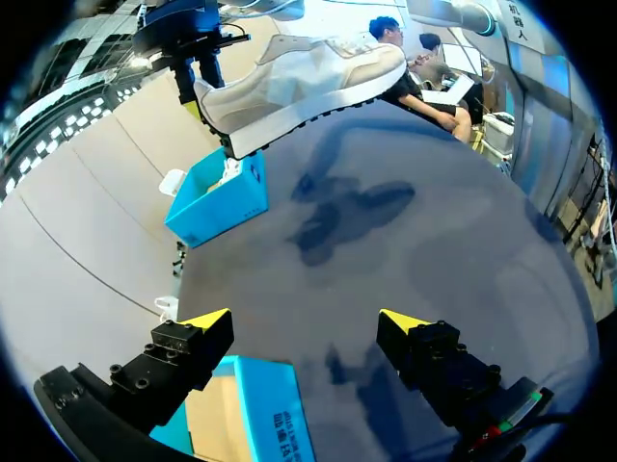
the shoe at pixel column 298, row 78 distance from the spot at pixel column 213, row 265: 49.9 cm
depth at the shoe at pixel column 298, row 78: 16.4 cm
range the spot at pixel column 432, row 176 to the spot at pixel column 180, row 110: 285.3 cm
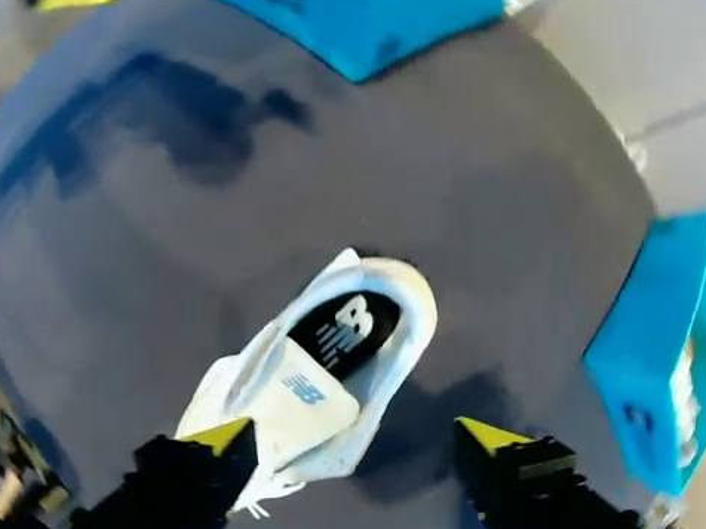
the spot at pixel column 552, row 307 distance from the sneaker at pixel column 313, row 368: 27.8 cm
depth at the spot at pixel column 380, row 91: 29.5 cm
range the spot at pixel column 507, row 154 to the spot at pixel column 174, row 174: 35.1 cm
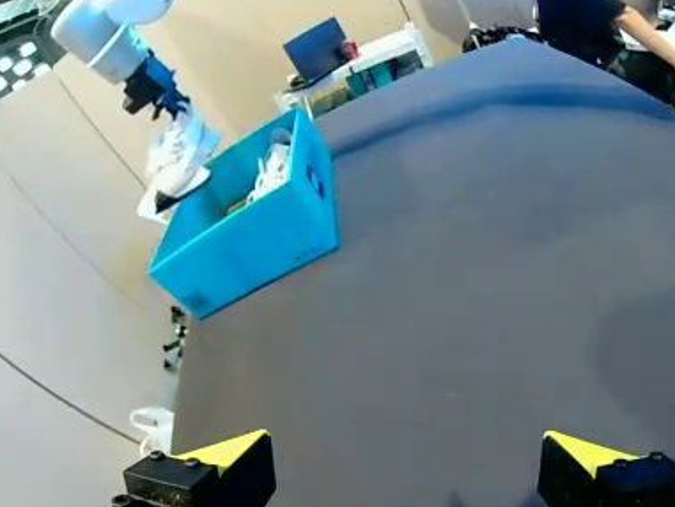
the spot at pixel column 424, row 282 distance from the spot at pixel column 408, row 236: 9.4 cm
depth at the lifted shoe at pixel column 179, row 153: 63.2 cm
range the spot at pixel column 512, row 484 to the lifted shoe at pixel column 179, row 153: 69.5 cm
